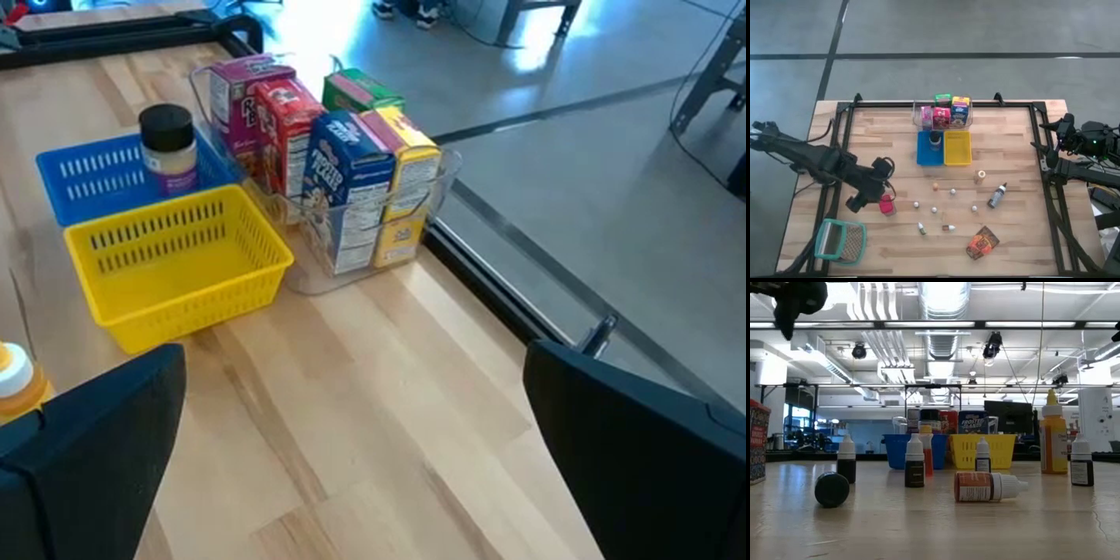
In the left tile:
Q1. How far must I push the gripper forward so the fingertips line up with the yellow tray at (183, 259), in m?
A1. 0.350 meters

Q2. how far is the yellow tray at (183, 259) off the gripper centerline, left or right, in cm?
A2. Left 13.3 centimeters

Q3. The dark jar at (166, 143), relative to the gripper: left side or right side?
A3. Left

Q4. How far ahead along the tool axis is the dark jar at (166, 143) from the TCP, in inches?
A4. 13.4 inches

